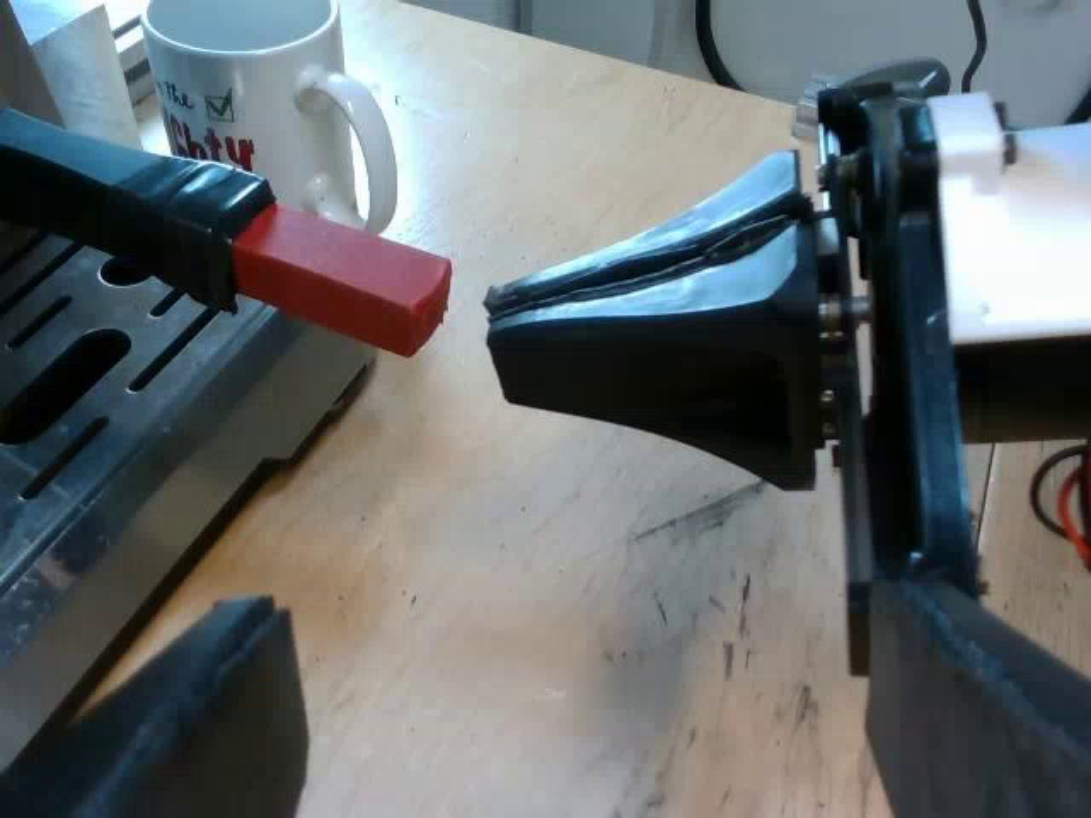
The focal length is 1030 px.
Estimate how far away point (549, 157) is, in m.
0.55
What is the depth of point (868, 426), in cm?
17.6
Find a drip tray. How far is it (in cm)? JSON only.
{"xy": [145, 399], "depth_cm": 33.0}
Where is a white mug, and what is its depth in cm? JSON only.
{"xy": [248, 72], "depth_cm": 41.7}
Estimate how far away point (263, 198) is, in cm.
23.9
